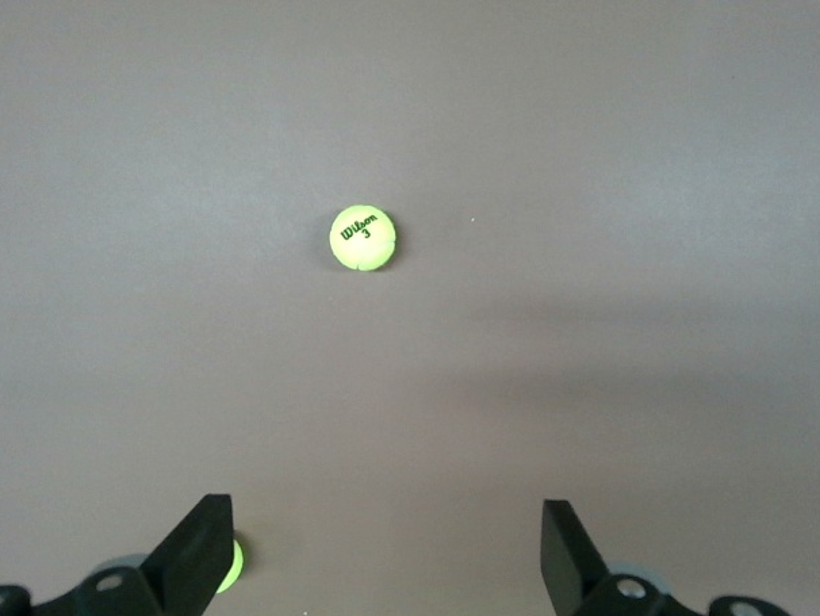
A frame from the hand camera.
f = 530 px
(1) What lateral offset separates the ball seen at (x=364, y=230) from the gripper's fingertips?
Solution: left by 0.047m
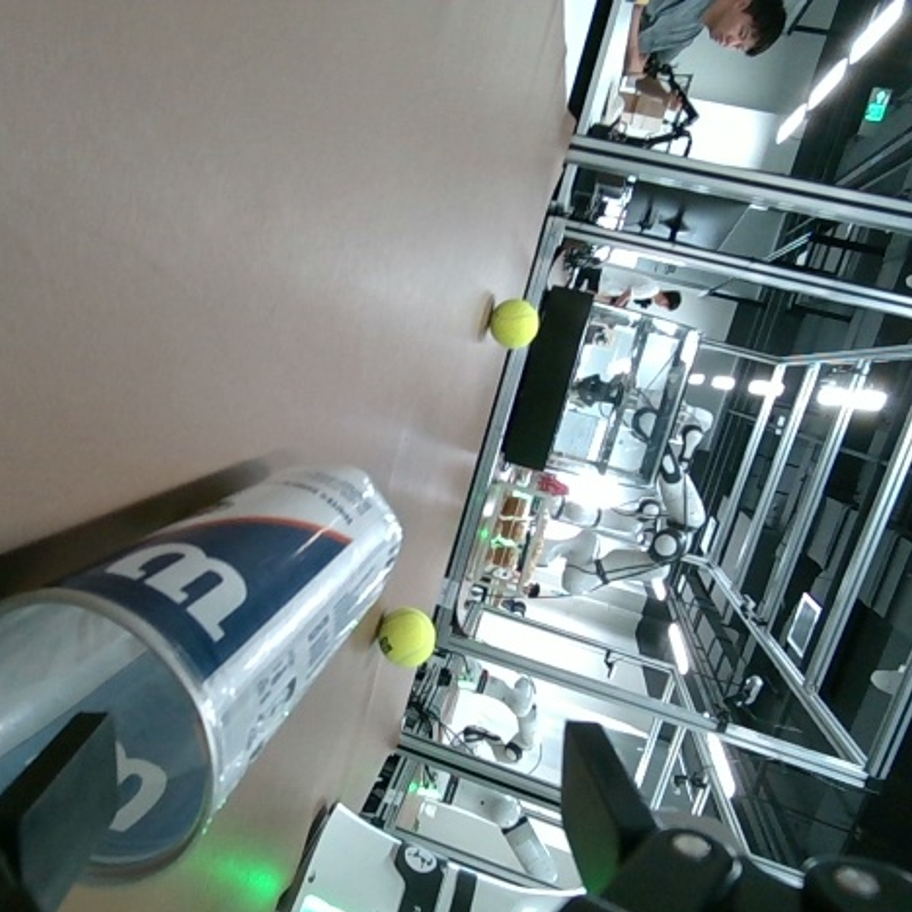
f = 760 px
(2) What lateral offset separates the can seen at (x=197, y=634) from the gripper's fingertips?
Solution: left by 0.041m
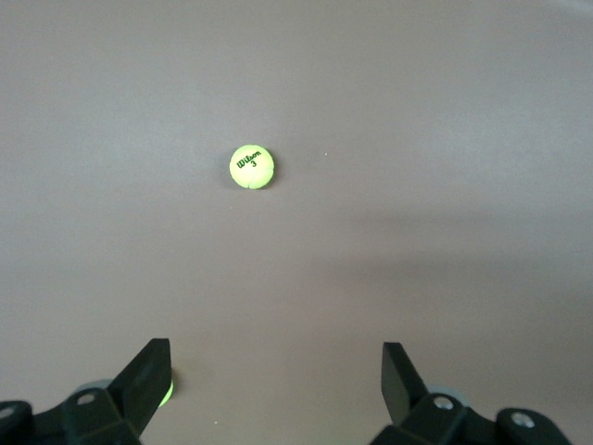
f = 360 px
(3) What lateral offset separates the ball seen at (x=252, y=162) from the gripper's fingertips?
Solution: left by 0.061m
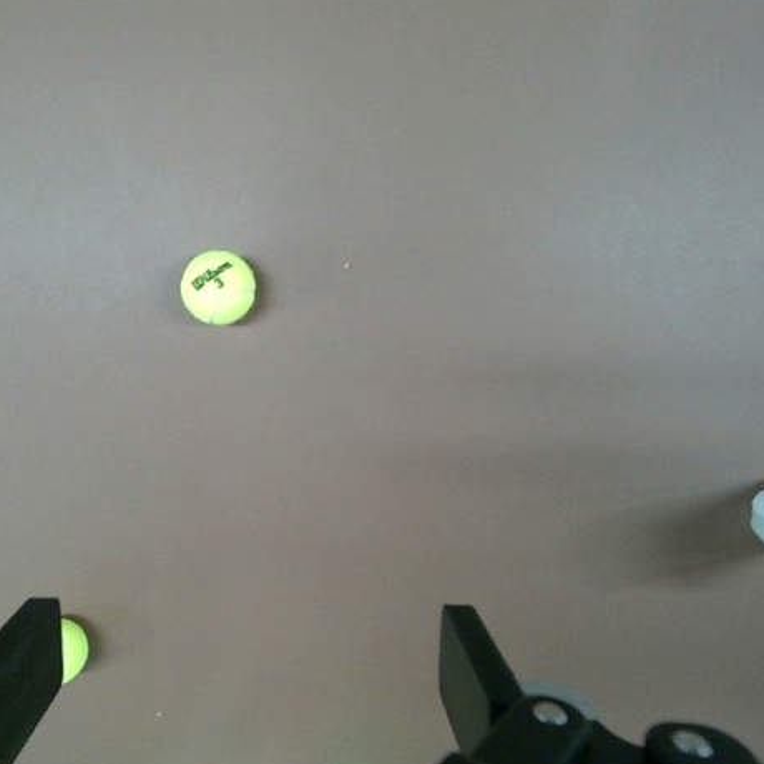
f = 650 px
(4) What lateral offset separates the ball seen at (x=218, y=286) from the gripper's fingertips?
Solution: left by 0.057m
